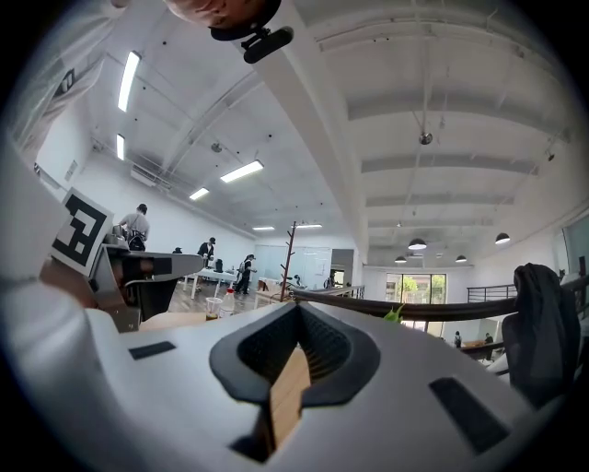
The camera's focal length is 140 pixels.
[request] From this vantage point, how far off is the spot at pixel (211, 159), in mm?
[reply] About 3325 mm.
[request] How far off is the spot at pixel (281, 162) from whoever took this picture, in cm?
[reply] Depth: 330.2 cm.
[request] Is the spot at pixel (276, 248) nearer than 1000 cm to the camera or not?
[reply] Yes.
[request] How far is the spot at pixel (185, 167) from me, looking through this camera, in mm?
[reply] Around 3607 mm.
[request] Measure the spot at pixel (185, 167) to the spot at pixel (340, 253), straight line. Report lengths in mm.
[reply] About 6668 mm.
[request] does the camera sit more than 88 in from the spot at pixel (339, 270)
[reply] Yes.
